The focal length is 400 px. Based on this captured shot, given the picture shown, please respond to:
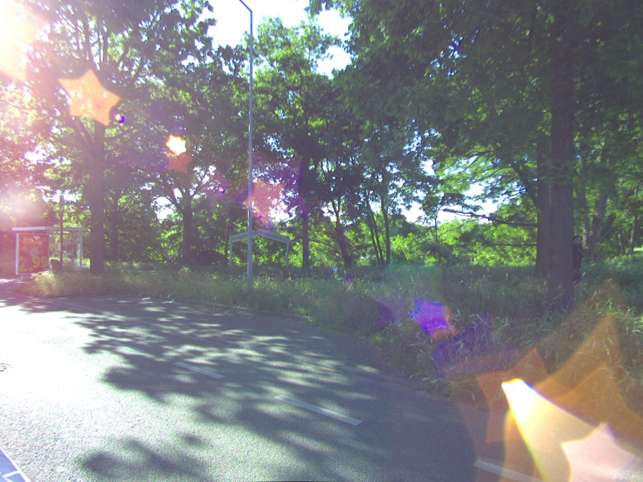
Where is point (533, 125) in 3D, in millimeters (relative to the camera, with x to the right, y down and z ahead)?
(2878, -1529, 5652)

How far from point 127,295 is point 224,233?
17.2 meters

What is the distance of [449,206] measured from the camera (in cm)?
2400

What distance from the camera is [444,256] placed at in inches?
823

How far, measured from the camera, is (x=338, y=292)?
8359 millimetres

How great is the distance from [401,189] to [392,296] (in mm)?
15301

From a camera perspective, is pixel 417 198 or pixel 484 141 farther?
pixel 417 198

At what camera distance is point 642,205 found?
2896cm

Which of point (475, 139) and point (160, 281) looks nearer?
point (475, 139)

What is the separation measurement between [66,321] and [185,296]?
126 inches

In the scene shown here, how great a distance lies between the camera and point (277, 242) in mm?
27621

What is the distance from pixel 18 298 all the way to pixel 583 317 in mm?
14852

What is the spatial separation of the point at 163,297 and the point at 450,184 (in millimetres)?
20145

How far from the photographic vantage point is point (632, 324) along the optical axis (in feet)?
17.1

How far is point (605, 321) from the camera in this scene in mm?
5546

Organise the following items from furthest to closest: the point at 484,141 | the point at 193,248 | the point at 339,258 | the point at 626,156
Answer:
the point at 339,258 > the point at 193,248 > the point at 484,141 > the point at 626,156

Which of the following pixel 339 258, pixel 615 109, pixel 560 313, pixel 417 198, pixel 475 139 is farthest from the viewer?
pixel 339 258

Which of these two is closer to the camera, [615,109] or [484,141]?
[615,109]

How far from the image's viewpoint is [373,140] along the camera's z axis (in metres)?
5.47

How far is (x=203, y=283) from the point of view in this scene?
12.6m

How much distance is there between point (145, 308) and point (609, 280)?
10.1 metres

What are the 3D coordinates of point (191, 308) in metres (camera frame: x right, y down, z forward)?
(-3.33, 1.68, 10.08)

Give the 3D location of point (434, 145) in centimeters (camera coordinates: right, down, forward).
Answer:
(190, -157, 693)
